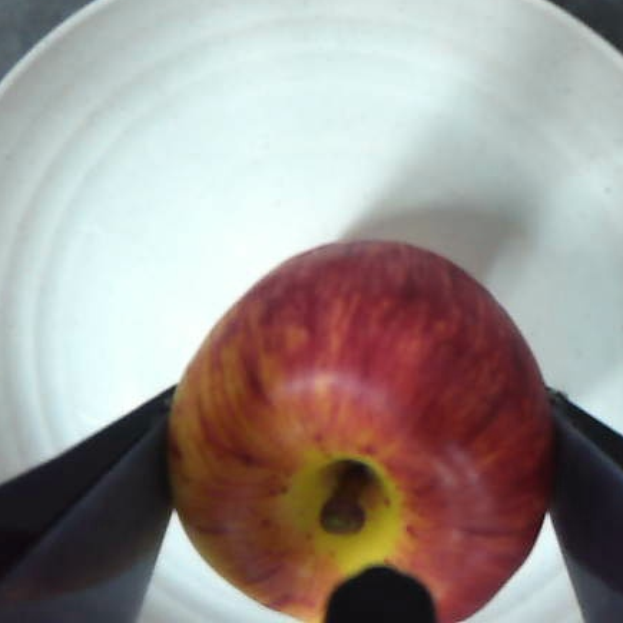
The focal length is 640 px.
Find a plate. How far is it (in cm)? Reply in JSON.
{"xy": [257, 103], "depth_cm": 16.1}
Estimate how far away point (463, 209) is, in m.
0.164
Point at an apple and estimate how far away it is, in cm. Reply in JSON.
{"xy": [363, 414], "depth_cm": 9.4}
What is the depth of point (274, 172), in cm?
16.6
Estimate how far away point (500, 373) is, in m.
0.100
